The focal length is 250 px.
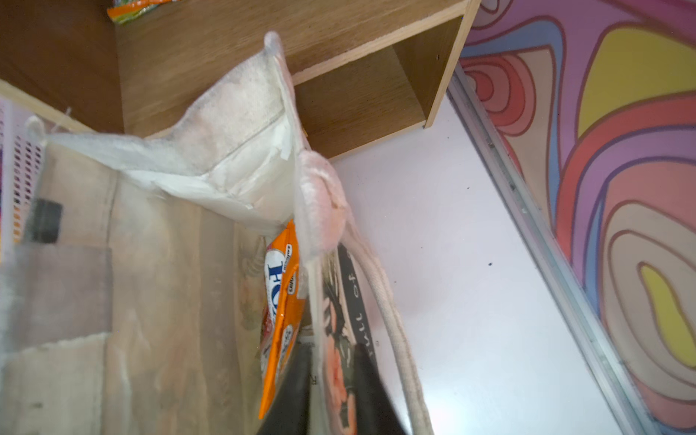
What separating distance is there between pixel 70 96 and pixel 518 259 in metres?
0.451

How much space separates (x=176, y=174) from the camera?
133mm

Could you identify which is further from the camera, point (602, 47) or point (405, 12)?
point (602, 47)

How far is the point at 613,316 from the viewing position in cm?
31.0

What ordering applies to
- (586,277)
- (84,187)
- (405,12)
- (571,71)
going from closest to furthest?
(84,187)
(405,12)
(571,71)
(586,277)

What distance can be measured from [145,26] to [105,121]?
0.103m

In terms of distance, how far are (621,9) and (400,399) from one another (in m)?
0.394

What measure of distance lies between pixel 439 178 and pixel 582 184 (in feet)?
0.479

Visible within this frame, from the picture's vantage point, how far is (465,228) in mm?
332

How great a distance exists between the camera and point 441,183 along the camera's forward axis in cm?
34.6

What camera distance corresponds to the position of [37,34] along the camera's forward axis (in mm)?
154

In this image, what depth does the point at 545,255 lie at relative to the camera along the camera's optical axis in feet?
1.072

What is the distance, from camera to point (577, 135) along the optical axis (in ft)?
0.909

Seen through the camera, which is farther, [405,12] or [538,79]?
[538,79]

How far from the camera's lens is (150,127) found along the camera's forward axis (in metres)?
0.198

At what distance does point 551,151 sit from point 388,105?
205mm

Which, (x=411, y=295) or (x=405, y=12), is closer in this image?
(x=405, y=12)

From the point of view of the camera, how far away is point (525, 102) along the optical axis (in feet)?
1.078

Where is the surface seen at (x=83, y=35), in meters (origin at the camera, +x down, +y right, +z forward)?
(-0.142, -0.220, 0.191)

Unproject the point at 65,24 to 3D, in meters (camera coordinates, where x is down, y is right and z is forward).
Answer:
(-0.141, -0.219, 0.178)

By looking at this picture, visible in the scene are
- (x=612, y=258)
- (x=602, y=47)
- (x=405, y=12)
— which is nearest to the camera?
(x=405, y=12)

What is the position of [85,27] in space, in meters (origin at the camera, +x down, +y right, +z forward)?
(-0.151, -0.222, 0.194)

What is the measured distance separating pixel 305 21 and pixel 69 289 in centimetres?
22.8
